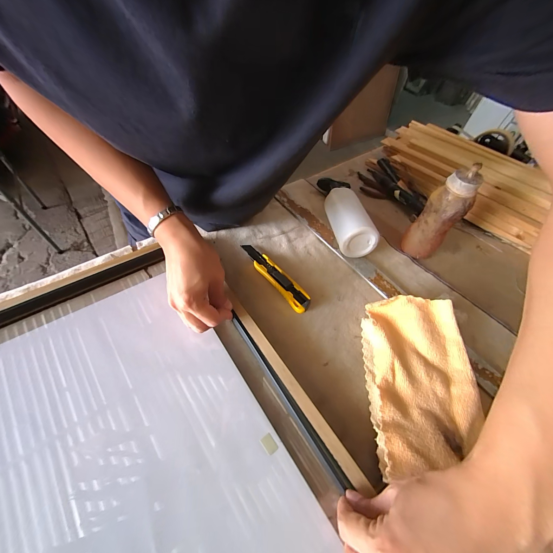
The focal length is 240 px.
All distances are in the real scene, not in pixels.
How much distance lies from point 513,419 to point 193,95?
0.322m

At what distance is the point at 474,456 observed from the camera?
0.172 m

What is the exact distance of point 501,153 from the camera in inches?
22.40

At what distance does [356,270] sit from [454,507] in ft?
1.071

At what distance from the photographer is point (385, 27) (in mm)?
156

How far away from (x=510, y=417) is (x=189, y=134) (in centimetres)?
33.7

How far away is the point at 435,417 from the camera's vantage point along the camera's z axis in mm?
290

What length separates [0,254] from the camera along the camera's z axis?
1.375 m

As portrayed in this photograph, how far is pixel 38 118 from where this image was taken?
264 millimetres

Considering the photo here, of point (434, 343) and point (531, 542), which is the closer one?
point (531, 542)

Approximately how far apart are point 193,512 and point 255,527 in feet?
1.597

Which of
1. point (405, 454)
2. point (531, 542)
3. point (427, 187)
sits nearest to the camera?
point (531, 542)

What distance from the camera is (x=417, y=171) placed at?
598 millimetres

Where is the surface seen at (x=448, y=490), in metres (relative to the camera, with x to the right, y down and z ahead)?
(0.119, 0.149, 0.169)

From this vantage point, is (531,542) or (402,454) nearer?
(531,542)

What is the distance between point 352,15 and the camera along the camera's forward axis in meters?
0.166

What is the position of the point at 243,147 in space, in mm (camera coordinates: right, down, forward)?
(-35, -136, 257)

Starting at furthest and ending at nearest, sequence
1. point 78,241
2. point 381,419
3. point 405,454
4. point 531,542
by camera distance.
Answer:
point 78,241, point 381,419, point 405,454, point 531,542

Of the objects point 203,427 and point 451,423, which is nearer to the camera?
point 451,423

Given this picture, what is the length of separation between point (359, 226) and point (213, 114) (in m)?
0.283

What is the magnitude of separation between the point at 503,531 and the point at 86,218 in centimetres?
207.5

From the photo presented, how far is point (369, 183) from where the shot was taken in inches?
24.06

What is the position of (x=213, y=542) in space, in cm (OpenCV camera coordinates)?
(-43.9, 186.5, 170.2)
